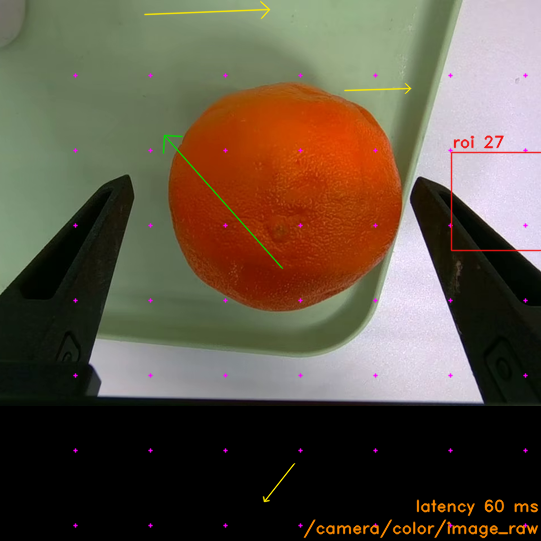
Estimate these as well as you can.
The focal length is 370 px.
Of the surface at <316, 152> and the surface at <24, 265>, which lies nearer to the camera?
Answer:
The surface at <316, 152>
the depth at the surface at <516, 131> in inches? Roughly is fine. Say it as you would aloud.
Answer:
Seven inches
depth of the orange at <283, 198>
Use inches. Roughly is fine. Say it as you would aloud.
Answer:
Four inches
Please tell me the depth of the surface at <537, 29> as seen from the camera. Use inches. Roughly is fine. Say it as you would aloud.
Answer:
Six inches
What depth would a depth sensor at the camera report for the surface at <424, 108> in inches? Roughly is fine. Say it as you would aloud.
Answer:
Six inches
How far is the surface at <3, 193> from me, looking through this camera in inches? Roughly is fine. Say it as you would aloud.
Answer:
Six inches
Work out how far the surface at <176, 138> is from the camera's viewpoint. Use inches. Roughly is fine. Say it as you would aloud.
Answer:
Six inches
